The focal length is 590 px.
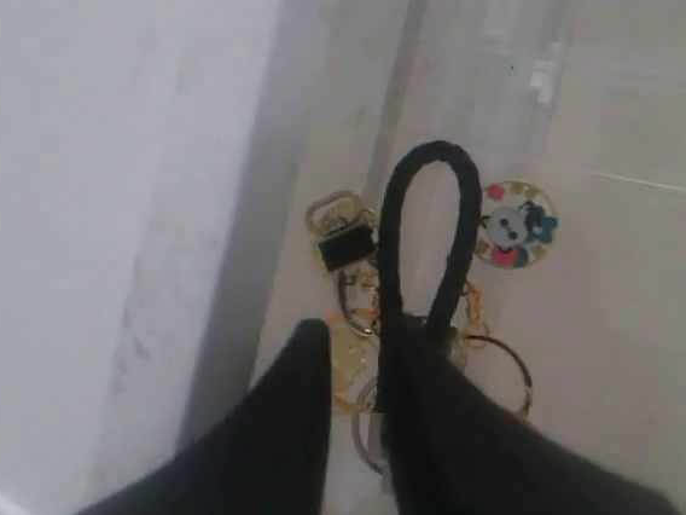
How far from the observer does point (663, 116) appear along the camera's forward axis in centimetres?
29.2

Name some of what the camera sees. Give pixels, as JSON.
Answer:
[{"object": "keys", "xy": [455, 277]}]

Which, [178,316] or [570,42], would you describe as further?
[570,42]

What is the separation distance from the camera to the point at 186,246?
0.115 metres

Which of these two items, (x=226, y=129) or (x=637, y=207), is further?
(x=637, y=207)

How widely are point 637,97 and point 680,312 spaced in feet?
0.354

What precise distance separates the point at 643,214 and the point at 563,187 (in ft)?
0.130

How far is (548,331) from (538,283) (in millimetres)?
25

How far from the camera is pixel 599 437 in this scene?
0.297m

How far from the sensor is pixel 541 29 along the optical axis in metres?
0.294

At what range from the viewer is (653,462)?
286 mm

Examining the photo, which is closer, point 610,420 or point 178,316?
point 178,316

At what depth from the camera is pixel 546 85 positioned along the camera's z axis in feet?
1.017

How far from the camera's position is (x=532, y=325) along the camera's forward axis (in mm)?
314

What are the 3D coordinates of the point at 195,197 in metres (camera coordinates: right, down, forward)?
(-0.029, -0.012, 0.115)

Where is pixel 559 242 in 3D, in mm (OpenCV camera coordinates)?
(113, -8, 310)

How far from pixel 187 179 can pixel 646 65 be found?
0.269 metres

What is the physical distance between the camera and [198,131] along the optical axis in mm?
116
